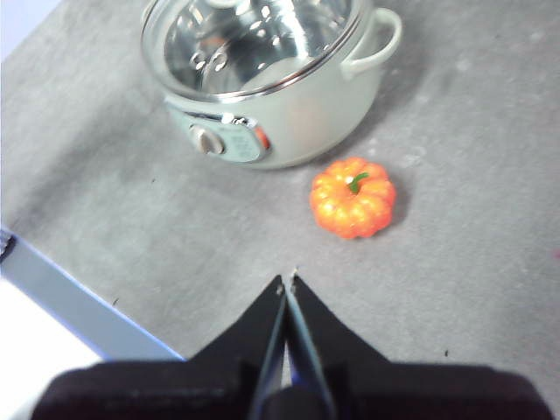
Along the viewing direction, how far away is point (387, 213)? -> 37.2 centimetres.
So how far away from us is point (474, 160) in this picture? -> 41.1 centimetres.
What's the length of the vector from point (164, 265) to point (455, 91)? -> 38.9 centimetres.
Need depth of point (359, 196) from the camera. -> 37.1 centimetres.
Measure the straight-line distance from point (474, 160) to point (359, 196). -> 13.8 centimetres.
